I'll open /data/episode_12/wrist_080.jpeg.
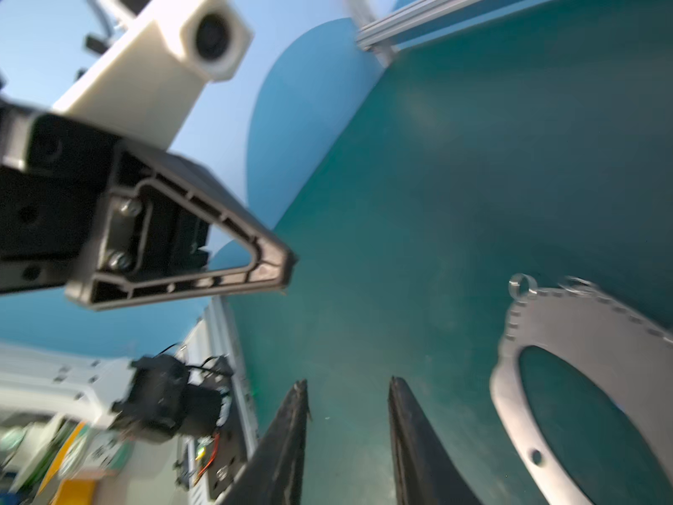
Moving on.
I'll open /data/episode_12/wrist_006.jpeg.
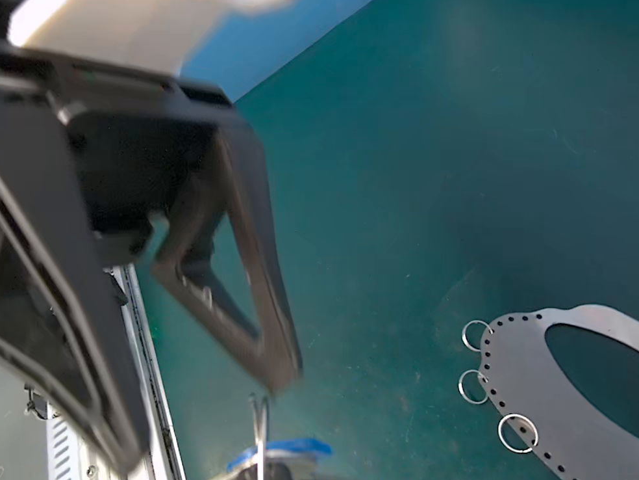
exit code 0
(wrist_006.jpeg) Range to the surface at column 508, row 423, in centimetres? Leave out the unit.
34.0
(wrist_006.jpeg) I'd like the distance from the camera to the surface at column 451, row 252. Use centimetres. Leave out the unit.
42.8
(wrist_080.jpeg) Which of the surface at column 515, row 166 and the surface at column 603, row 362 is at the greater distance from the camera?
surface at column 515, row 166
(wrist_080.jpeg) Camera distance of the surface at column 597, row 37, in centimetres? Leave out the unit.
31.0
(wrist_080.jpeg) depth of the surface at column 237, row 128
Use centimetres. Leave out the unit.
62.1
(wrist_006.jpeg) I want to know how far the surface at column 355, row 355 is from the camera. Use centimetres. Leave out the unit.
40.1
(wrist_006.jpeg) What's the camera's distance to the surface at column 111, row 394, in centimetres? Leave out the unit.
10.4
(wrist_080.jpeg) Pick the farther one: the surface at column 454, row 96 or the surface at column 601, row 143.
surface at column 454, row 96
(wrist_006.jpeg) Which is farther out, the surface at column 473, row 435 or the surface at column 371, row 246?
surface at column 371, row 246
